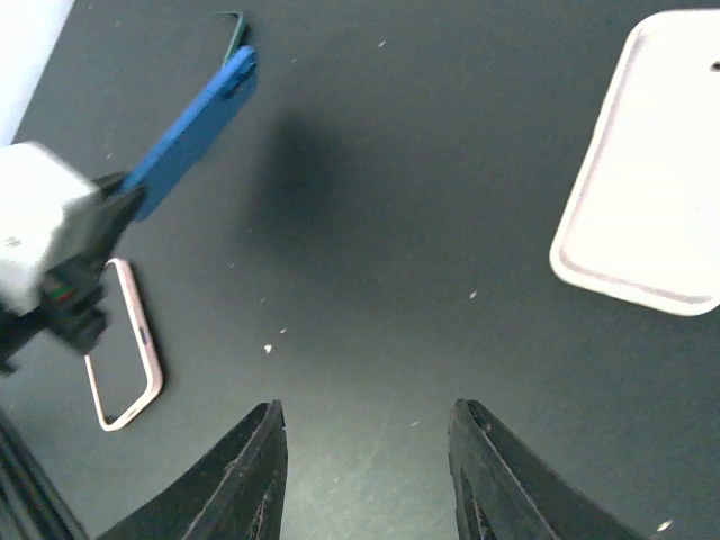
Q1. Tell me which of the point at (585, 451) and the point at (131, 248) sits nearer to the lens.
A1. The point at (585, 451).

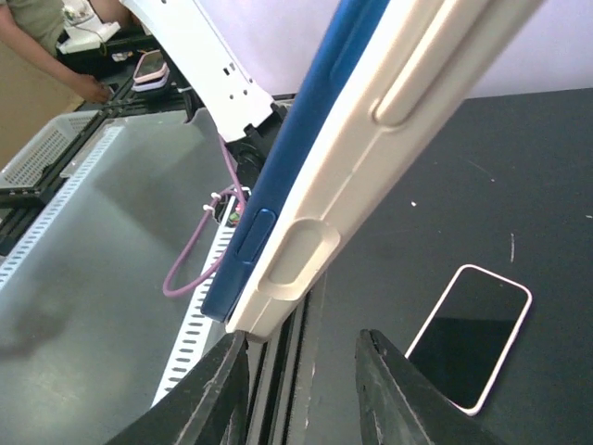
Q2. Tell me which of the point at (248, 41) and the point at (151, 373) sits nearer to the lens.
A2. The point at (151, 373).

